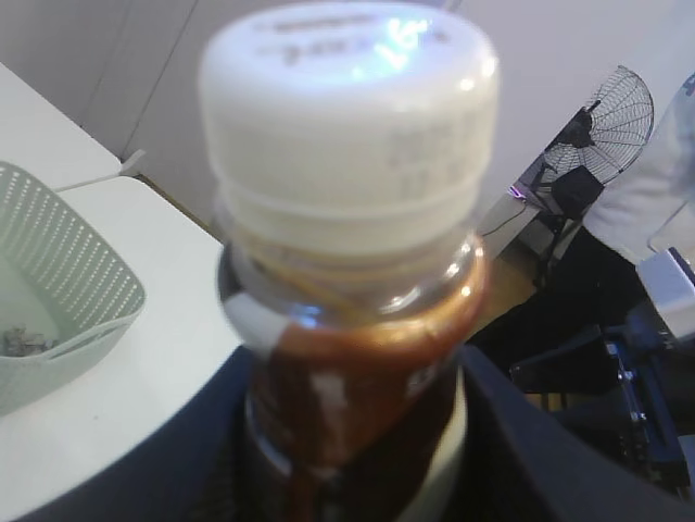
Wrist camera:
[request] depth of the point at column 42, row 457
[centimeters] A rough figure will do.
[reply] 41 centimeters.
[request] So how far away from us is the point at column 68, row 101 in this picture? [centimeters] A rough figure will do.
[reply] 154 centimeters.
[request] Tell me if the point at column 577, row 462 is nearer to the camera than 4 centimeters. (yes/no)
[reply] No.
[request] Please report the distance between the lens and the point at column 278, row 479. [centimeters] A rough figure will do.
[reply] 8 centimeters.
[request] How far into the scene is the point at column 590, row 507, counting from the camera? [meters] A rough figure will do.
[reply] 0.06 meters.
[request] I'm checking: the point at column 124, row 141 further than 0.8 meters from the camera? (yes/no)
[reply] Yes.
